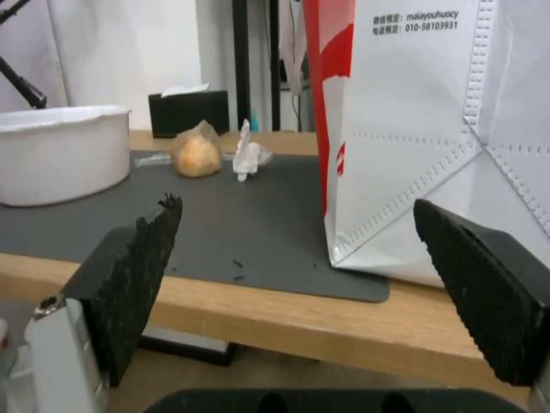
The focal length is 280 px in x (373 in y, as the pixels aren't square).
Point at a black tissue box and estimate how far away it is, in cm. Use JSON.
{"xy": [176, 113], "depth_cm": 82.2}
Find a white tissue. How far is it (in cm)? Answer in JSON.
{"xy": [251, 155], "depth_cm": 50.1}
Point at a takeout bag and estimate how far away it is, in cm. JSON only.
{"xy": [432, 88], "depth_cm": 20.4}
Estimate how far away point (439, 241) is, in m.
0.106
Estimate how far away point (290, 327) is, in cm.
21.4
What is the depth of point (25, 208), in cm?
40.5
